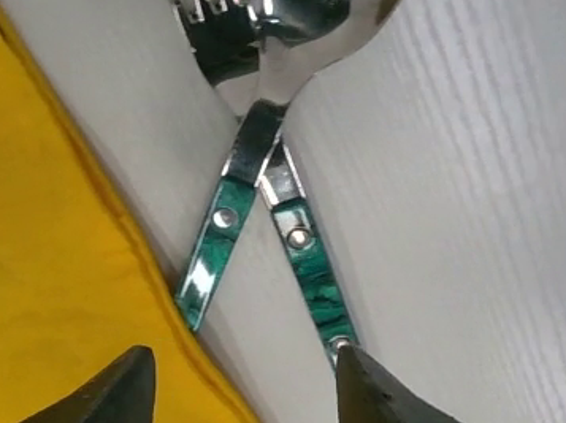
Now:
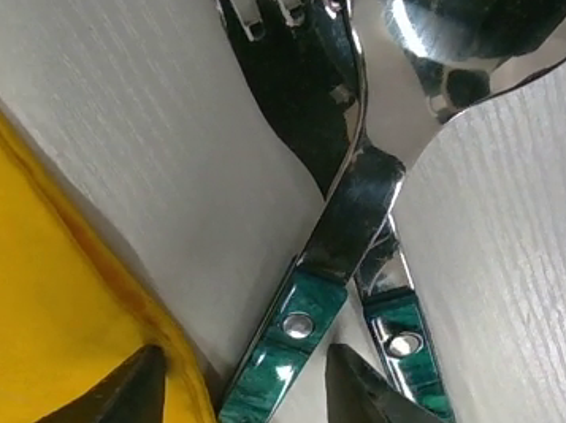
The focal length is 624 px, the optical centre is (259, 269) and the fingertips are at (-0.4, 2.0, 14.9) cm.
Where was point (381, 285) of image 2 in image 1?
[281, 193]
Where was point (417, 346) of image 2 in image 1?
[310, 239]
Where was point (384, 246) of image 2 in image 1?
[279, 159]
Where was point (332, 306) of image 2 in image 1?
[247, 201]
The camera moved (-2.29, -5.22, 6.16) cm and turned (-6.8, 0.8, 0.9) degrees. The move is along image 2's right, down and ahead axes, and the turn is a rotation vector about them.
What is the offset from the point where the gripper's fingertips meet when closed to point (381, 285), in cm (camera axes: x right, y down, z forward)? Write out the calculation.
Match in image 1: (281, 193)
Lens distortion: small
Corrected for the turn = (281, 193) rotated by (6.8, -0.8, -0.9) degrees = (271, 116)
Shift in y = 116 - 285 = -169 px
Pixels from centre = 116 - 269 = -153 px
Depth = (focal length · move down - pixels from centre · move ahead) / shift = (624 · (-5.22) - (-153) · 6.16) / (-169) = (-3257.28 - (-942.48)) / (-169) = -2314.8 / (-169) = 13.7 cm
Right of the camera = (x - centre x) · depth / focal length = (381 - 259) · 13.7 / 624 = 2.7 cm
Down from the camera = (y - centre y) · depth / focal length = (285 - 269) · 13.7 / 624 = 0.4 cm
Offset = (right, down, depth) - fingertips = (2.7, 0.4, 13.7) - (-0.4, 2.0, 14.9) = (3.1, -1.6, -1.2) cm
Would closing now pinch that exact spot? no
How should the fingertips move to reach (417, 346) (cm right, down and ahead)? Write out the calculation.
Match in image 1: (310, 239)
Lens distortion: small
Corrected for the turn = (310, 239) rotated by (6.8, -0.8, -0.9) degrees = (301, 163)
Shift in y = 163 - 346 = -183 px
Pixels from centre = 163 - 269 = -106 px
Depth = (focal length · move down - pixels from centre · move ahead) / shift = (624 · (-5.22) - (-106) · 6.16) / (-183) = (-3257.28 - (-652.96)) / (-183) = -2604.32 / (-183) = 14.2 cm
Right of the camera = (x - centre x) · depth / focal length = (417 - 259) · 14.2 / 624 = 3.6 cm
Down from the camera = (y - centre y) · depth / focal length = (346 - 269) · 14.2 / 624 = 1.8 cm
Offset = (right, down, depth) - fingertips = (3.6, 1.8, 14.2) - (-0.4, 2.0, 14.9) = (4.0, -0.2, -0.7) cm
Would closing now pinch that exact spot? maybe
